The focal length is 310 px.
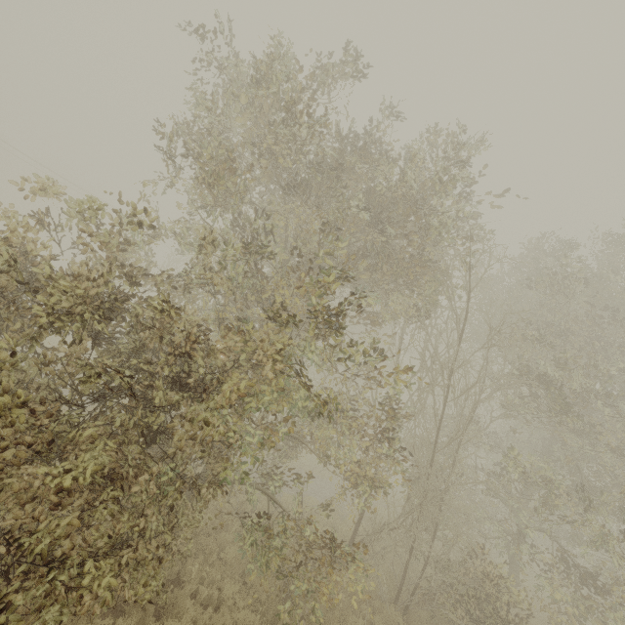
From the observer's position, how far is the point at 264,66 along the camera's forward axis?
19.1ft

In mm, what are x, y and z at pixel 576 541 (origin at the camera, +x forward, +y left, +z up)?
(12086, -10216, -8857)

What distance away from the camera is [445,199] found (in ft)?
21.3

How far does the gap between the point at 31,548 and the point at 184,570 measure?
5.36 metres

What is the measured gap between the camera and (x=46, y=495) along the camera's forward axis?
146 inches

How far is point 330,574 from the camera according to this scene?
249 inches

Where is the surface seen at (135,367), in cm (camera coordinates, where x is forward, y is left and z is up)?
(516, 293, -91)

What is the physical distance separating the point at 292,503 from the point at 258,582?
5.91m

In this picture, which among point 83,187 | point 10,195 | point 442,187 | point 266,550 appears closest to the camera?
point 266,550

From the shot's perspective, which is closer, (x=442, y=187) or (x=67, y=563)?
(x=67, y=563)

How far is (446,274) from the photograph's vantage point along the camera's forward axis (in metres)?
7.52

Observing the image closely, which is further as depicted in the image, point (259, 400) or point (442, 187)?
point (442, 187)

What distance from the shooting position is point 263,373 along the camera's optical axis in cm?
385

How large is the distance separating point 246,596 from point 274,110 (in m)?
11.3

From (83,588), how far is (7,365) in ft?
9.67

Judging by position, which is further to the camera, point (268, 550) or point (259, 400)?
point (268, 550)

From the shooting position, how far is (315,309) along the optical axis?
434 cm

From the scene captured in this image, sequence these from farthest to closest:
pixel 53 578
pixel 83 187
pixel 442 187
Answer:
pixel 83 187
pixel 442 187
pixel 53 578

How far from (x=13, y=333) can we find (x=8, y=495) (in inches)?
102

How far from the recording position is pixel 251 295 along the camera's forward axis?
723 centimetres

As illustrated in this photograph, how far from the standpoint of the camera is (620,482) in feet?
35.0

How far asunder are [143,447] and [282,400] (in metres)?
2.20

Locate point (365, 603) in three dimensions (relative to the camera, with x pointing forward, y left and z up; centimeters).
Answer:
(891, -152, -828)
